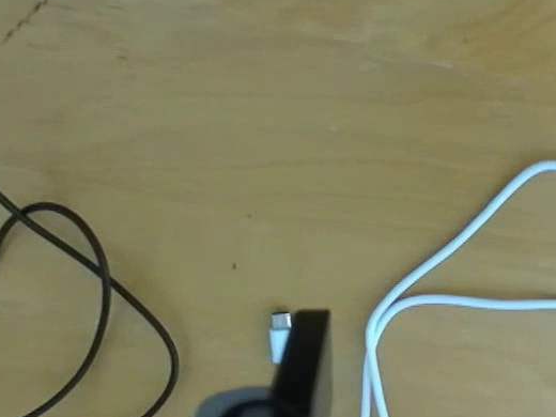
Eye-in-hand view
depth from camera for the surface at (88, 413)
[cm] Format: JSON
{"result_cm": 38.0}
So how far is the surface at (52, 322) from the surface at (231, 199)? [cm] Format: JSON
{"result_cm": 10.3}
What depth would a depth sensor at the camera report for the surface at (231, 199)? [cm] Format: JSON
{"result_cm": 34.1}
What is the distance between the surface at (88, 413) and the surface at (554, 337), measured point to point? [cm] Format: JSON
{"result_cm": 21.9}
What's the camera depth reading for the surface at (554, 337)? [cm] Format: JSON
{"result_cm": 33.0}
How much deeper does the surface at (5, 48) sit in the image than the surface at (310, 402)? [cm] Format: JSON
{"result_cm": 21.7}
